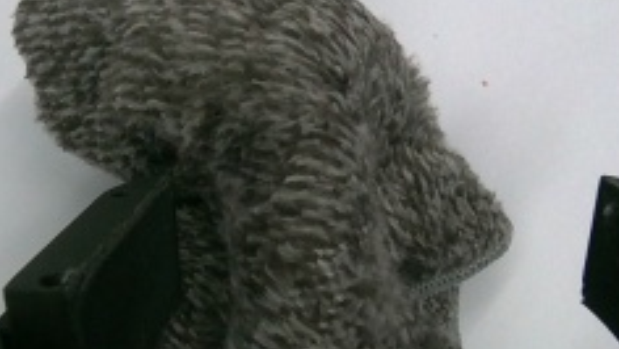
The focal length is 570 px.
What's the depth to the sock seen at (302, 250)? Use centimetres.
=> about 9.0 cm
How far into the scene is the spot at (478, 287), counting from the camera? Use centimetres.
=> about 17.1 cm
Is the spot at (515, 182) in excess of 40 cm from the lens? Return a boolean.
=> false
